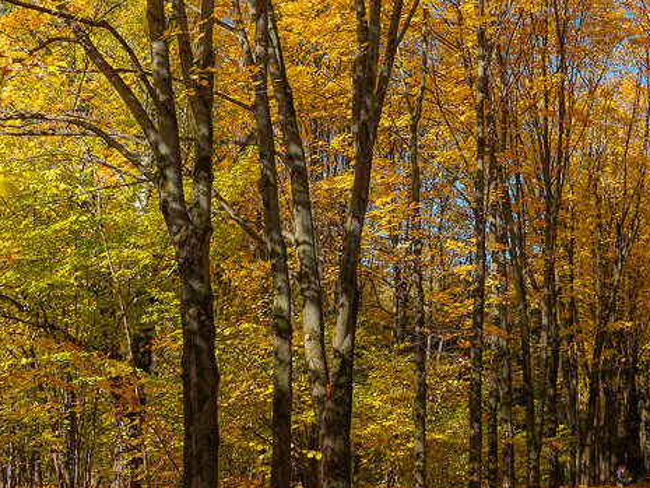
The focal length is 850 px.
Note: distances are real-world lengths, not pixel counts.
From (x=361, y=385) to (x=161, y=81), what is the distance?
35.2 ft

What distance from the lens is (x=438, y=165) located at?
877 inches

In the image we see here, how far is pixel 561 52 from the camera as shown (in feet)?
60.0

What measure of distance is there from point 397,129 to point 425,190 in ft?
11.2

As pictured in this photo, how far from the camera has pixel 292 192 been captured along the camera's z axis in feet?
36.6

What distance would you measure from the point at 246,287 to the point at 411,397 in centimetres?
433

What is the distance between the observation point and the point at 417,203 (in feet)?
53.0

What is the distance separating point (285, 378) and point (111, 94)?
9.35 metres

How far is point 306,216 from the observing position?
11248 millimetres

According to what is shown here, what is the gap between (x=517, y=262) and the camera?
18731 millimetres

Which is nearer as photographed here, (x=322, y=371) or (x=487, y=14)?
(x=322, y=371)

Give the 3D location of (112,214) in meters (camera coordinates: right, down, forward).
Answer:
(-3.68, -0.53, 15.88)

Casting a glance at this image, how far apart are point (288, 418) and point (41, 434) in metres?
6.46

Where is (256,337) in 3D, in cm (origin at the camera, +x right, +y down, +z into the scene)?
(-121, 177, 1650)

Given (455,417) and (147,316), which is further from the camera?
(455,417)

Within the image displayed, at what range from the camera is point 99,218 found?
1394 centimetres

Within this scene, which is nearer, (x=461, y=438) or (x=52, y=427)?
(x=52, y=427)

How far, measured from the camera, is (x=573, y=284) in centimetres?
2389

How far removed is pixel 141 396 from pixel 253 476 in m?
7.15

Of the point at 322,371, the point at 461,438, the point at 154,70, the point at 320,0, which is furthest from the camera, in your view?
the point at 461,438

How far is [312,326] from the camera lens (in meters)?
11.4

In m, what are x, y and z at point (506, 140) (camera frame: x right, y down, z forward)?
(4.22, -2.38, 19.22)

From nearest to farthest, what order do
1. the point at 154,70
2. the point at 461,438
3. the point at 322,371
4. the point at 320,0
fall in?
the point at 154,70, the point at 322,371, the point at 320,0, the point at 461,438
